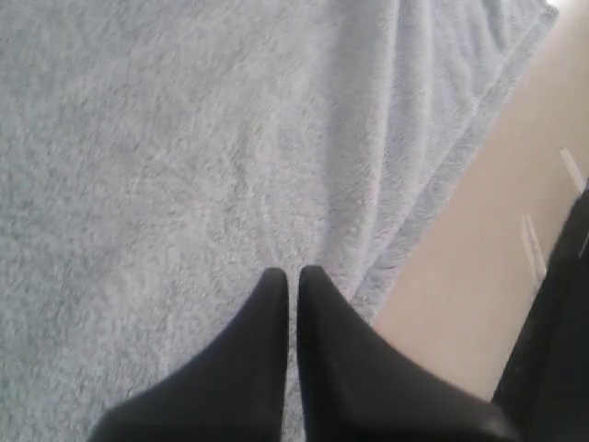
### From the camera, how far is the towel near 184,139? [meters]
~0.225 m

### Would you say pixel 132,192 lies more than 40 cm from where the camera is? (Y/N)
N

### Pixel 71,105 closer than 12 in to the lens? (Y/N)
Y

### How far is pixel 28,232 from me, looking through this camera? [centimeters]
~18.1 cm

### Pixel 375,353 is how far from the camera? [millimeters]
~75 mm

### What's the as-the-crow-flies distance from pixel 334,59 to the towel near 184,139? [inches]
~4.7 in

